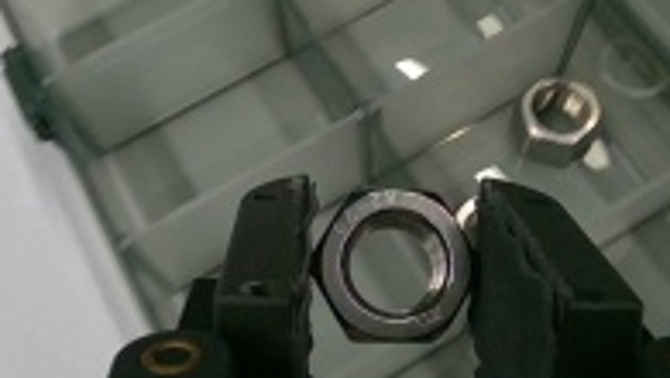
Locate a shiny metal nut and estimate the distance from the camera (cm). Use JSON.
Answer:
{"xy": [393, 269], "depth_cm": 19.8}

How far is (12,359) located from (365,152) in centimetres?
11.1

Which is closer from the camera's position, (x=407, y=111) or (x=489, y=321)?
(x=489, y=321)

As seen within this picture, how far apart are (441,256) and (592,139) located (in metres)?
0.12

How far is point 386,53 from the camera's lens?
0.736ft

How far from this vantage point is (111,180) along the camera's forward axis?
0.22 meters

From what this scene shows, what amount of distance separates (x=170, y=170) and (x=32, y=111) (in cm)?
4.2

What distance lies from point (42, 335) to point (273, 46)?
0.339ft

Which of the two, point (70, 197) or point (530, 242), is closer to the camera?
point (530, 242)

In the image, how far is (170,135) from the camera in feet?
0.72

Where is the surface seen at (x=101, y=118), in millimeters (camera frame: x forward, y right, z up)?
(202, -64, 19)

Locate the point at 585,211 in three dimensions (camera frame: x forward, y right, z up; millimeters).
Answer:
(200, 66, -6)

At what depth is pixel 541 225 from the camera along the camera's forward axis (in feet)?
0.28

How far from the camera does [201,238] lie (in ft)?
0.59

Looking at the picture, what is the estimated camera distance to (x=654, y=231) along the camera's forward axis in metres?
0.20

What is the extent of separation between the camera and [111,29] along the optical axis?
235 millimetres

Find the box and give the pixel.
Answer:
(108, 42)

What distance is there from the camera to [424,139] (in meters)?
0.20

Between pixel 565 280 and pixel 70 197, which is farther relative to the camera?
pixel 70 197
